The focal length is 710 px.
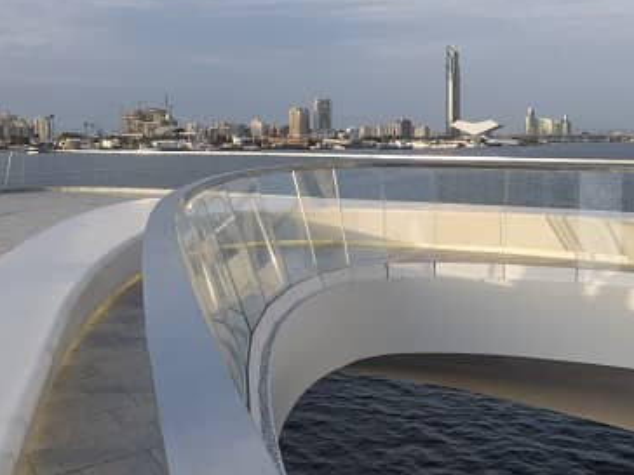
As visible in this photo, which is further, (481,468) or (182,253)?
(481,468)

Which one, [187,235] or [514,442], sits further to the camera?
[514,442]

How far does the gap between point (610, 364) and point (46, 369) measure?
6.71 meters

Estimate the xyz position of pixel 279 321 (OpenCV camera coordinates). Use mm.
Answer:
(-337, 775, 6689)

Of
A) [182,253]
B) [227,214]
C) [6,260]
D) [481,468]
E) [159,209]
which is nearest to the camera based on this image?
[182,253]

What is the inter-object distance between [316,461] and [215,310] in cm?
925

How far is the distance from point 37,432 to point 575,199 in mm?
7185

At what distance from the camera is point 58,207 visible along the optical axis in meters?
15.4

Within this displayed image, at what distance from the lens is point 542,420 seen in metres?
14.4

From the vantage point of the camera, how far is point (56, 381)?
14.7ft

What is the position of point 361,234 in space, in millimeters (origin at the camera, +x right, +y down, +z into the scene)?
(578, -46, 9083)

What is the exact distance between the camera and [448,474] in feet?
38.9

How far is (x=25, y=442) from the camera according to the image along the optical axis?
11.6 ft

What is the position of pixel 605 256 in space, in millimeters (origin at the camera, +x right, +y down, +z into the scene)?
(3590, 239, 8738)

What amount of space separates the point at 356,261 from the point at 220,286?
4337mm

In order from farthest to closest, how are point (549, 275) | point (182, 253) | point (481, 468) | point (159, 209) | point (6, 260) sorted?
point (481, 468) → point (549, 275) → point (6, 260) → point (159, 209) → point (182, 253)

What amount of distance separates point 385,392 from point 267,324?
34.5ft

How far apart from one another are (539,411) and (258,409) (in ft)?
38.6

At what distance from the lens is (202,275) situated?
157 inches

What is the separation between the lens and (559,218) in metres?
9.34

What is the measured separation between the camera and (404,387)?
1669 cm

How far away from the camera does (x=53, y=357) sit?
430 cm
